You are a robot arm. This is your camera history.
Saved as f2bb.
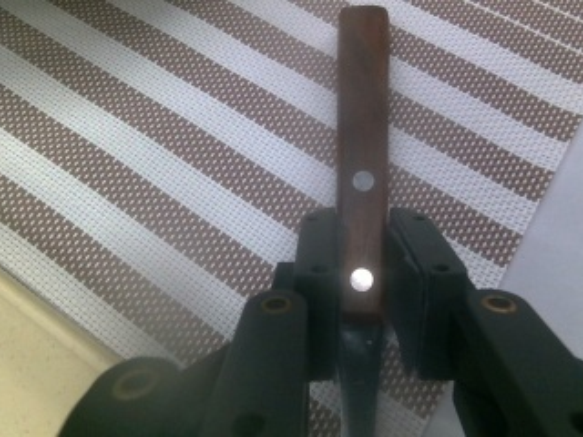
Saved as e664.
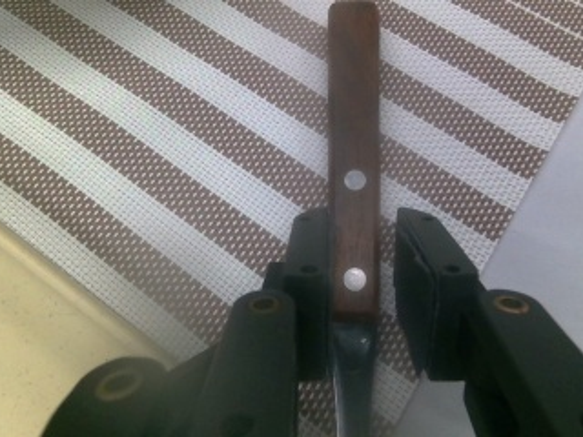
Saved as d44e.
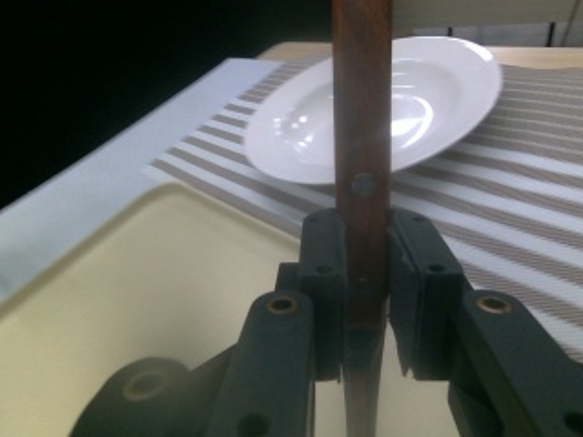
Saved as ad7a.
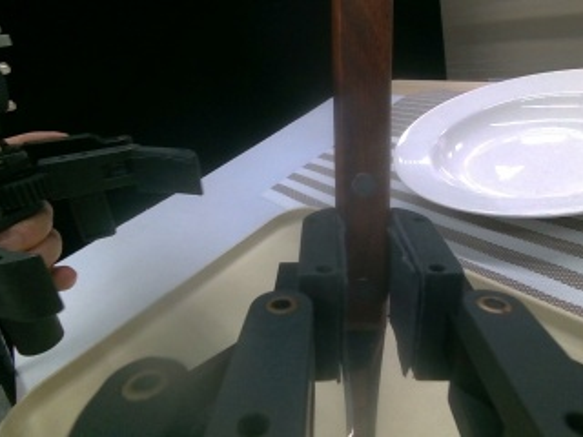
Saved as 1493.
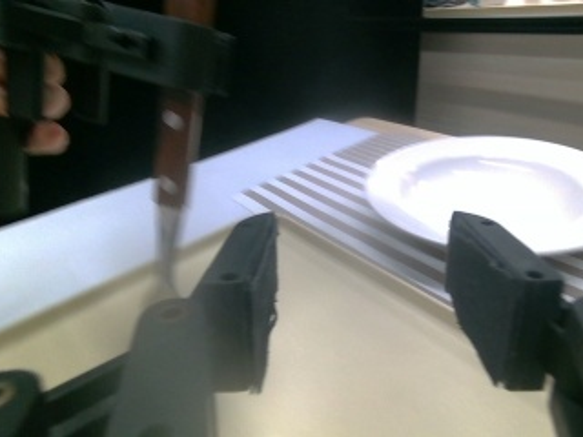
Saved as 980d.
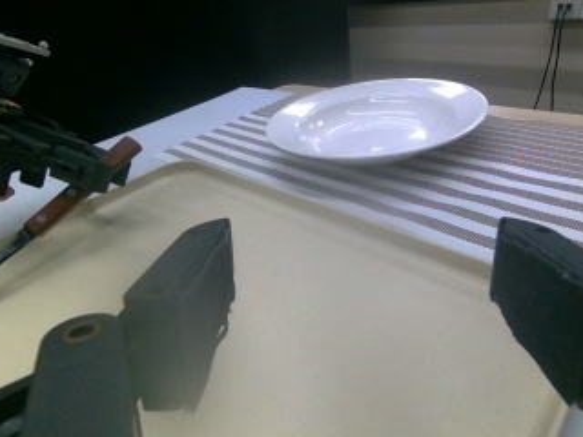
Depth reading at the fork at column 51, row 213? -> Approx. 0.307m
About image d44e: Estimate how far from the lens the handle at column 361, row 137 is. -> Approx. 0.083m
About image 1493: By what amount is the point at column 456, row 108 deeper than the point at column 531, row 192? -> Approx. 1.180m
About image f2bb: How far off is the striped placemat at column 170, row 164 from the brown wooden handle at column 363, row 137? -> Approx. 0.062m
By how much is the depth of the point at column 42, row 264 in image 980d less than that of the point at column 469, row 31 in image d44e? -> 0.984m
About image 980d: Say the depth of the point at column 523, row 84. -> Approx. 1.297m
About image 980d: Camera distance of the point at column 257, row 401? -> Approx. 0.178m
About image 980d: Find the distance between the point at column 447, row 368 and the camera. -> Approx. 0.171m
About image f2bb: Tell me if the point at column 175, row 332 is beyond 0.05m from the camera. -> Yes
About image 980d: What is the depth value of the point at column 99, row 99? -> Approx. 0.800m
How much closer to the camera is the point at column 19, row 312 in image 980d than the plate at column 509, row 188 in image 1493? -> 0.087m
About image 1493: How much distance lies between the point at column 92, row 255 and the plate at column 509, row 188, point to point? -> Approx. 0.392m
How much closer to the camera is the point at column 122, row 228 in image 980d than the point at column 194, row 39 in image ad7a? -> 0.401m
